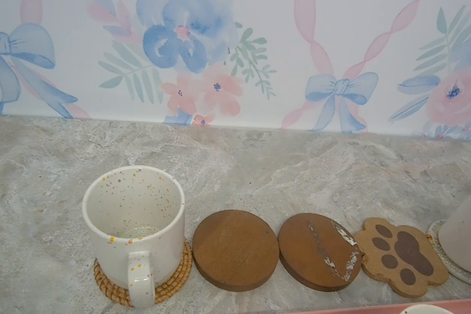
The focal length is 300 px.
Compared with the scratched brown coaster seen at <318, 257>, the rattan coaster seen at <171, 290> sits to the left in the photo.
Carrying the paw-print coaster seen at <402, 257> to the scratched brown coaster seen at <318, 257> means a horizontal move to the left in the frame.
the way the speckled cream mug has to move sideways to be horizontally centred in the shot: right.
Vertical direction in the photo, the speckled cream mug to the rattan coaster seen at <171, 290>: down.
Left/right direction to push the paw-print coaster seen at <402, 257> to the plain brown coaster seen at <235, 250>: left.
